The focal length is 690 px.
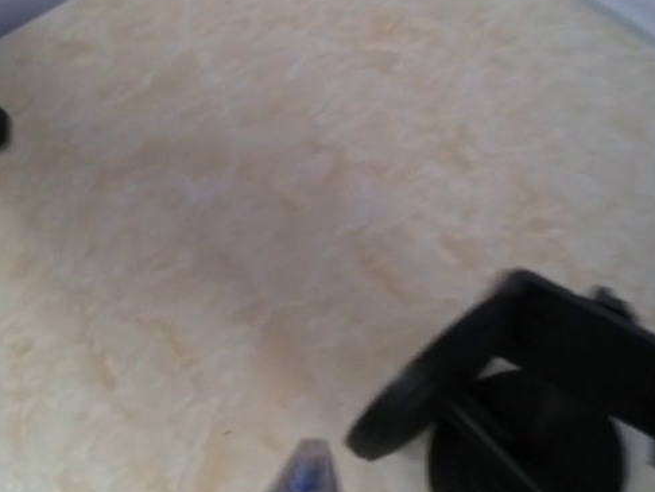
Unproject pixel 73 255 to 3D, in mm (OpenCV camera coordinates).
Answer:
(-194, 8, 506)

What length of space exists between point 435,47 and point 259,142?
0.589 ft

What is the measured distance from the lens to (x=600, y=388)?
19.6 centimetres

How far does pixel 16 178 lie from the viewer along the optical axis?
0.561m

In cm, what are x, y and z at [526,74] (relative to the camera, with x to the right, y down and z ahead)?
(16.7, -14.2, 55.5)

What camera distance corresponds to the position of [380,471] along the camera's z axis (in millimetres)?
391

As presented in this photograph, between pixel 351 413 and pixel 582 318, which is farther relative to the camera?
pixel 351 413

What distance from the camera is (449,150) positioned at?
51.9 cm

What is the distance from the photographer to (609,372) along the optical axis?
193 millimetres

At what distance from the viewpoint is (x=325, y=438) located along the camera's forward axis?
0.406 m

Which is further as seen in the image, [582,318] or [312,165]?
[312,165]

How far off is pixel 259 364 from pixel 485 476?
0.158 m

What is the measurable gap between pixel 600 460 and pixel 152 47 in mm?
524

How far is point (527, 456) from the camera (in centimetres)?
36.0

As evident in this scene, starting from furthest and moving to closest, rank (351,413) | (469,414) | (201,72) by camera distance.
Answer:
(201,72), (351,413), (469,414)

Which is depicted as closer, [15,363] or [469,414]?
[469,414]

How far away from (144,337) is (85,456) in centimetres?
8.9

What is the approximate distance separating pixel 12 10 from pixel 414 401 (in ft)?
2.211

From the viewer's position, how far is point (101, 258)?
19.74 inches

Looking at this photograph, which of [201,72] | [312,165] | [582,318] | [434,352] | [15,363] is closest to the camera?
[582,318]

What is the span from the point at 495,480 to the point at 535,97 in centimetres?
31.2

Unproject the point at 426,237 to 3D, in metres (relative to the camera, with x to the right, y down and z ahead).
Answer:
(0.069, -0.006, 0.477)

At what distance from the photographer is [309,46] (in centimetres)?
60.6
